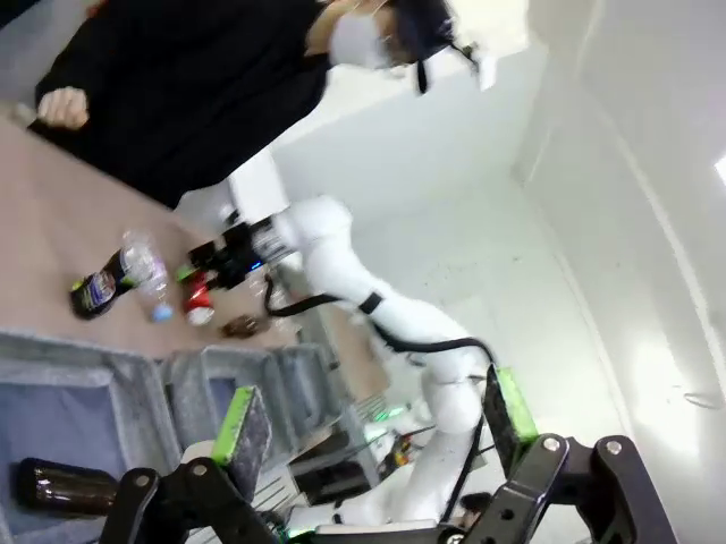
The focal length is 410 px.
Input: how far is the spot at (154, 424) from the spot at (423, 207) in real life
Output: 3.543 meters
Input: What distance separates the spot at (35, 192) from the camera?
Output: 0.438 meters
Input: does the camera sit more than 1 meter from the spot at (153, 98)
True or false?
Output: false
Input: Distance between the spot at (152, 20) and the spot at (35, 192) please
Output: 0.307 meters
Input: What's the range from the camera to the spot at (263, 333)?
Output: 1.048 meters
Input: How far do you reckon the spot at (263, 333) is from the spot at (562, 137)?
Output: 2.427 meters
